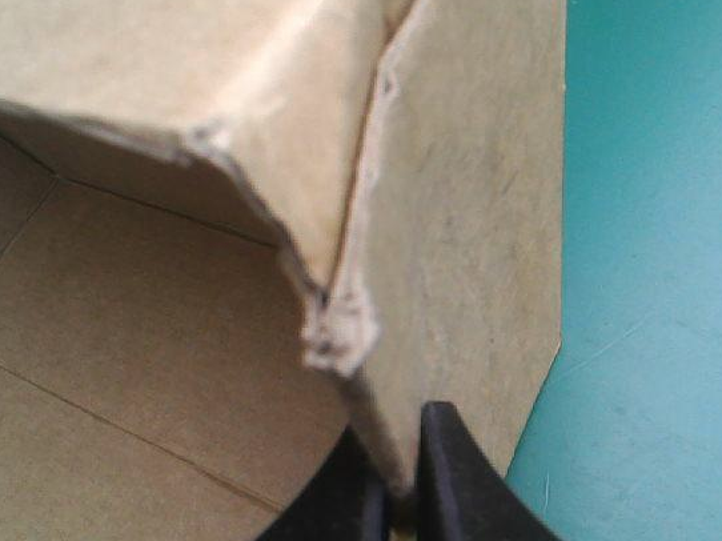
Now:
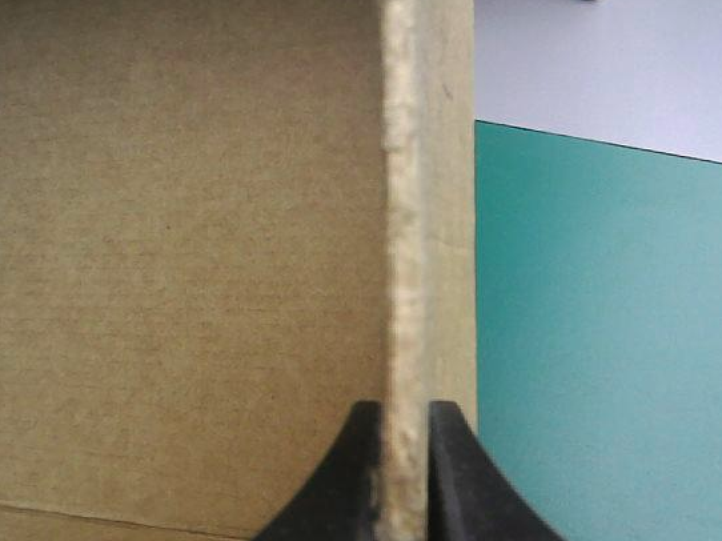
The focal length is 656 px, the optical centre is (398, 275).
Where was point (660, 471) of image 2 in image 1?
[623, 252]
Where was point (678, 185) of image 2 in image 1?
out of view
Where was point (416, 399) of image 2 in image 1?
moved
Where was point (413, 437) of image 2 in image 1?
moved
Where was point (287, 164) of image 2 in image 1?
out of view
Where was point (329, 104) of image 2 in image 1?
out of view
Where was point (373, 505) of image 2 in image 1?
on the gripper
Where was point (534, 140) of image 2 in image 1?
out of view
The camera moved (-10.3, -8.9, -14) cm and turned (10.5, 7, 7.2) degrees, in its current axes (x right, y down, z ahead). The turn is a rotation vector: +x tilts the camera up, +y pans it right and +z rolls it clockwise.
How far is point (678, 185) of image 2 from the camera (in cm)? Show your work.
Same point in image 1: out of view, so can't triangulate
Depth by eye ≈ 51.8 cm
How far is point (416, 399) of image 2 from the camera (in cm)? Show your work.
Same point in image 1: it moved, so can't triangulate
Depth by eye ≈ 9.3 cm
